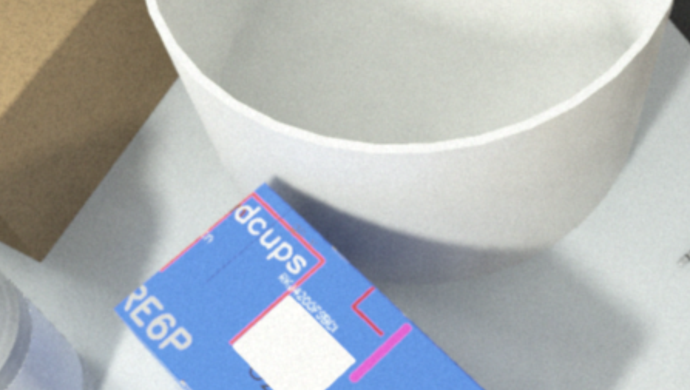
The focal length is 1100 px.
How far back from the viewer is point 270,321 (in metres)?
0.370

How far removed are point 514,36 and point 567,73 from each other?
3.1 centimetres

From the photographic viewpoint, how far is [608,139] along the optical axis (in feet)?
1.338

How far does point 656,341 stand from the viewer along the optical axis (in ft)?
1.428

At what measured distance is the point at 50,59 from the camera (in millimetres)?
428

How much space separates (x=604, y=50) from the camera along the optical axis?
1.631ft

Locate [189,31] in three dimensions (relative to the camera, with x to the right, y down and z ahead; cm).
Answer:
(-6.5, -6.8, 46.2)

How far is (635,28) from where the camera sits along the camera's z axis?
474 mm

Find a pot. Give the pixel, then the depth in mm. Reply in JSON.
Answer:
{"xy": [426, 6], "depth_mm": 519}

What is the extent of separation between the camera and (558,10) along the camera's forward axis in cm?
51.0

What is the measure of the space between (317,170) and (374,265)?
0.079 m

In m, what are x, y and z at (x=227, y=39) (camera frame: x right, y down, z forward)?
(-0.054, -0.073, 0.516)

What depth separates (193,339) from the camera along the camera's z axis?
1.212 ft
